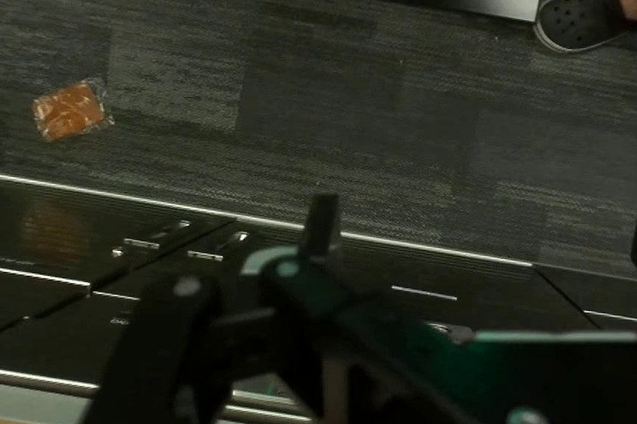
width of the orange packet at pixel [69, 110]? 0.12 m
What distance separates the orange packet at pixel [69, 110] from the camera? 1.35 m
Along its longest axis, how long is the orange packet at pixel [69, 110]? 0.18 m
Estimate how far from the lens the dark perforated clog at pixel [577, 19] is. 1.24 m
